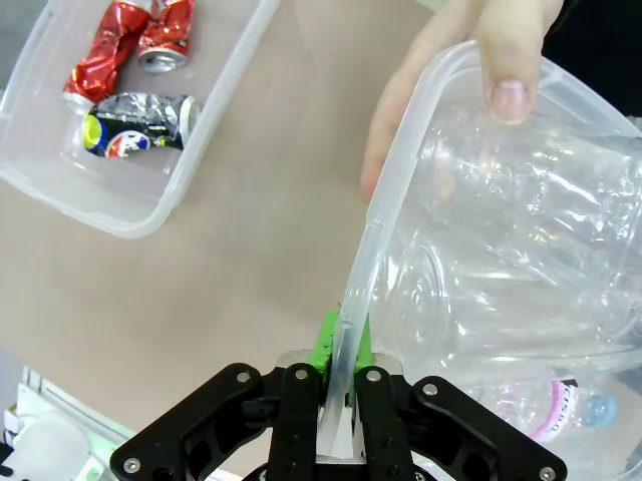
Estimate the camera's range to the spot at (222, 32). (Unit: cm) 32.0 cm
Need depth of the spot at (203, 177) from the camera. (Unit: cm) 33.8 cm
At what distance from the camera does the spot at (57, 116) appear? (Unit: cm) 31.6 cm
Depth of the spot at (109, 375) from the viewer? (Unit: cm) 35.5 cm
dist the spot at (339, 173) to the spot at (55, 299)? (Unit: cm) 35.2 cm
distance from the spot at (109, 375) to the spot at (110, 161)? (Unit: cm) 24.1 cm
